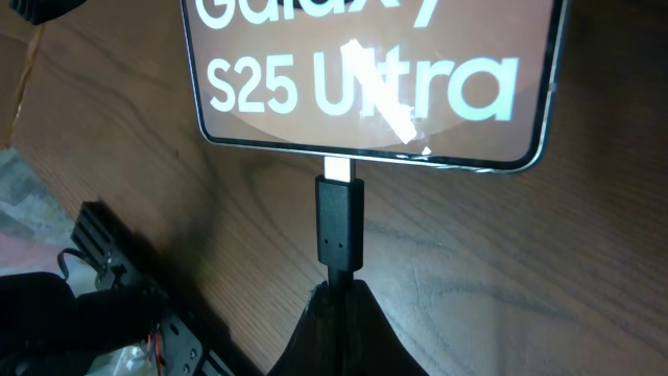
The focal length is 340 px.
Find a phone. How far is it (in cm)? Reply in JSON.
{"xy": [402, 81], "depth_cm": 6.3}
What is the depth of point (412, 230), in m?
0.267
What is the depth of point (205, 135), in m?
0.087
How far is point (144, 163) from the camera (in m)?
0.448
